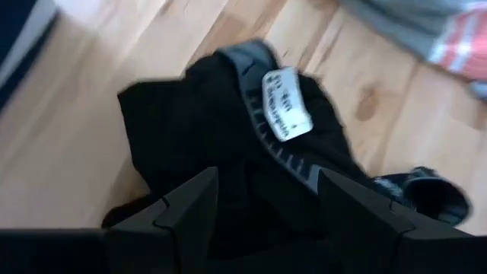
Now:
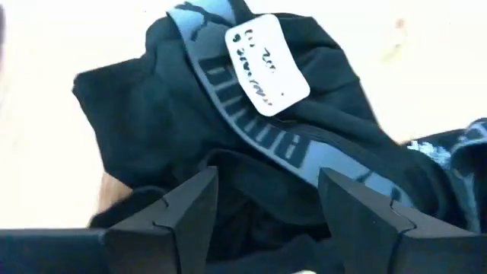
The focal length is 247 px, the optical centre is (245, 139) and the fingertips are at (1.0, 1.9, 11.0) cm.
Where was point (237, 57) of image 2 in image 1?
[266, 93]
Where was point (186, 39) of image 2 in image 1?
[240, 73]
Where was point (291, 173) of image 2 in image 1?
[301, 183]
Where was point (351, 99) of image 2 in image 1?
[337, 140]
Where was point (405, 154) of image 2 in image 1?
[373, 185]
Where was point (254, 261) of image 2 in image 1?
[257, 260]
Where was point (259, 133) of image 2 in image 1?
[278, 151]
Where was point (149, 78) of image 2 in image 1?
[190, 96]
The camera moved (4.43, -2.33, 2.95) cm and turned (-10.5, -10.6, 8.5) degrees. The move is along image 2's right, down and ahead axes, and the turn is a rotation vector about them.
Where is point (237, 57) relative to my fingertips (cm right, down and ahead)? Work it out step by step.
In image 1: (266, 93)
Lens distortion: small
Without the rotation = (266, 93) rotated by (10.5, 10.6, -8.5) degrees = (304, 35)
Disparity in x = 304 - 237 = 67 px
Pixels from centre = 304 - 245 = 59 px
Depth = (focal length * move right - pixels from centre * move ahead) / disparity = (247 * 4.43 - 59 * 2.95) / 67 = (1094.21 - 174.05) / 67 = 920.16 / 67 = 13.7 cm
Right of the camera = (x - centre x) * depth / focal length = (237 - 245) * 13.7 / 247 = -0.4 cm
Down from the camera = (y - centre y) * depth / focal length = (57 - 139) * 13.7 / 247 = -4.5 cm
From the fingertips = (right, down, depth) - fingertips = (-0.4, -4.5, 13.7) - (1.0, 1.9, 11.0) = (-1.4, -6.4, 2.7) cm
If I closed now, would that point be between the fingertips? no
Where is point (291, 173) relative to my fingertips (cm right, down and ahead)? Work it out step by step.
In image 1: (301, 183)
Lens distortion: small
Without the rotation = (301, 183) rotated by (10.5, 10.6, -8.5) degrees = (354, 126)
Disparity in x = 354 - 291 = 63 px
Pixels from centre = 354 - 245 = 109 px
Depth = (focal length * move right - pixels from centre * move ahead) / disparity = (247 * 4.43 - 109 * 2.95) / 63 = (1094.21 - 321.55) / 63 = 772.66 / 63 = 12.3 cm
Right of the camera = (x - centre x) * depth / focal length = (291 - 245) * 12.3 / 247 = 2.3 cm
Down from the camera = (y - centre y) * depth / focal length = (173 - 139) * 12.3 / 247 = 1.7 cm
From the fingertips = (right, down, depth) - fingertips = (2.3, 1.7, 12.3) - (1.0, 1.9, 11.0) = (1.3, -0.2, 1.3) cm
If I closed now, would that point be between the fingertips? maybe
